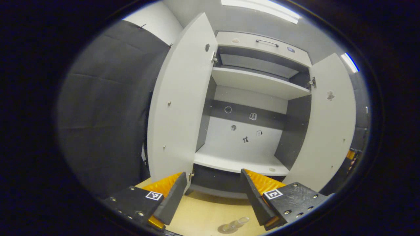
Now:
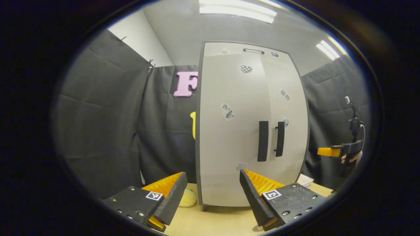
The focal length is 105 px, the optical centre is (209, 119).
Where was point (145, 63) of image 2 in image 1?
[166, 47]
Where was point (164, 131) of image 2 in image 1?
hidden
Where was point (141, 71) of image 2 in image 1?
[160, 54]
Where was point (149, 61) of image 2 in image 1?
[170, 45]
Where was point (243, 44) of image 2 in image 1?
[258, 36]
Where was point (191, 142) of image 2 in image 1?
hidden
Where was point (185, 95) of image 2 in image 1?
hidden
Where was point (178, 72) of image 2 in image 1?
hidden
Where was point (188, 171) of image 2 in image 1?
hidden
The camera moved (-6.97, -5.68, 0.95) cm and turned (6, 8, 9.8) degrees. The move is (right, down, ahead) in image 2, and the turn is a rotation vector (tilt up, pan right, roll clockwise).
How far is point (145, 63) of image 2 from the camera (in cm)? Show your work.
Match in image 1: (166, 47)
Lens distortion: too large to triangulate
Depth by eye ~ 94.0 cm
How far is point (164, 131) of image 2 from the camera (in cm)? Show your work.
Match in image 1: hidden, so can't triangulate
Depth by eye ~ 94.8 cm
